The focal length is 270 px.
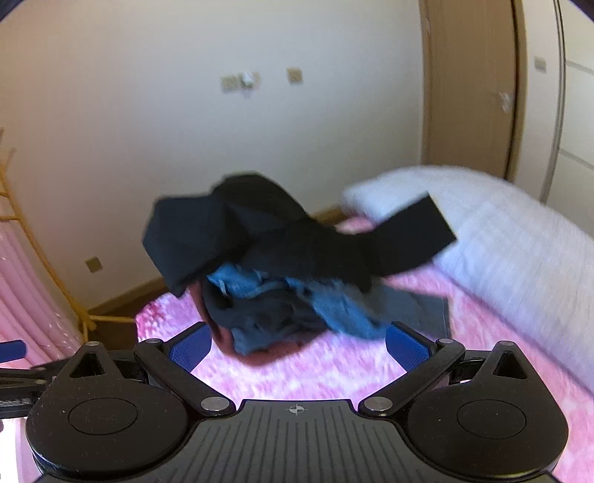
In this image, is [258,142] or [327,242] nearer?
[327,242]

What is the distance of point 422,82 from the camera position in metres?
1.67

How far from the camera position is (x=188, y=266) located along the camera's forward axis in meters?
0.45

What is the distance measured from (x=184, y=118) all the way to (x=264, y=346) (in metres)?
1.21

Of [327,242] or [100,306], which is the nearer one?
[327,242]

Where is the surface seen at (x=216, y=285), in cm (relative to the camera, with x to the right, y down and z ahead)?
(-15.7, 5.2, 58.8)

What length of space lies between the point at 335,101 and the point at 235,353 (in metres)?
1.58

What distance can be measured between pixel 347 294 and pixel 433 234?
0.33 metres

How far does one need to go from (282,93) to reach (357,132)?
0.62m

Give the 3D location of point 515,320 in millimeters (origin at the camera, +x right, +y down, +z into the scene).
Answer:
(535, 138, 478)

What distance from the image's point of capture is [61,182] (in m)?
1.02

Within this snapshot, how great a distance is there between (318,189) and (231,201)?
1.42 m

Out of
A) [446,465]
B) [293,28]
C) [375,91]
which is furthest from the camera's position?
[375,91]

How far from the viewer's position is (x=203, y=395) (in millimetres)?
62

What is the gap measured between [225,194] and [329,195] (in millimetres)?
1498

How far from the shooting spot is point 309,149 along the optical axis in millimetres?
1609

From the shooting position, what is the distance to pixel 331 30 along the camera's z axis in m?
1.21

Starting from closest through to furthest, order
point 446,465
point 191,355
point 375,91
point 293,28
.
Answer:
point 446,465, point 191,355, point 293,28, point 375,91

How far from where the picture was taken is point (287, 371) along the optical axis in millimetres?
522

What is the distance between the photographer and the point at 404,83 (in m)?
1.61

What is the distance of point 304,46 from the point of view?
122.2cm

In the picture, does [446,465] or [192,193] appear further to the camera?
[192,193]

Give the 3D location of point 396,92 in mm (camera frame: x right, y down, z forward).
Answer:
(788, -1246, 1634)
